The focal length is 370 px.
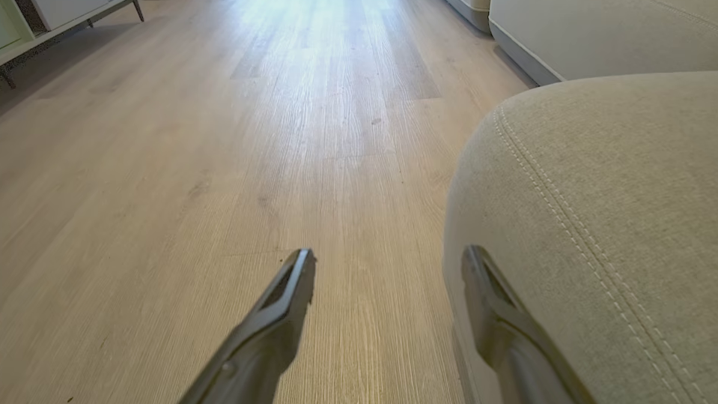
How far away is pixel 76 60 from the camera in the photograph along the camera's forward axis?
1782 millimetres

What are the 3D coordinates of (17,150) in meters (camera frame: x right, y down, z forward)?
(-1.009, -0.153, 1.129)

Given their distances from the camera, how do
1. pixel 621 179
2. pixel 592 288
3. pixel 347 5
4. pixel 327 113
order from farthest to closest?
pixel 347 5
pixel 327 113
pixel 621 179
pixel 592 288

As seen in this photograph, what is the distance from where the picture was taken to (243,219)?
78.6cm

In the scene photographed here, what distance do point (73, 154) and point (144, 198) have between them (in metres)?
0.38

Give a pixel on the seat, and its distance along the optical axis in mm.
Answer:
(654,228), 181 mm

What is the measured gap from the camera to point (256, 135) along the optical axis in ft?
3.50

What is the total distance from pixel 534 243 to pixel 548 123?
11.1 centimetres

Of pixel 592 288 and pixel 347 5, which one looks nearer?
pixel 592 288

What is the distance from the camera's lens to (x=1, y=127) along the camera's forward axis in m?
1.27

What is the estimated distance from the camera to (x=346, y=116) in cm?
110.6

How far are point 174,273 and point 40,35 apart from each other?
1.41m

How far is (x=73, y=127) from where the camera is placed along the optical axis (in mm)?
1218

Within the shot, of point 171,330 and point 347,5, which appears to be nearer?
point 171,330

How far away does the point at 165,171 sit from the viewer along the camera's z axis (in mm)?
962

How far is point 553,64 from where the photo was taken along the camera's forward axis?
935 millimetres

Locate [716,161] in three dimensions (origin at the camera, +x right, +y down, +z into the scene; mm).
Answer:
(209, -24, 197)

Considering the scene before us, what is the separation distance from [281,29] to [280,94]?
0.80 meters
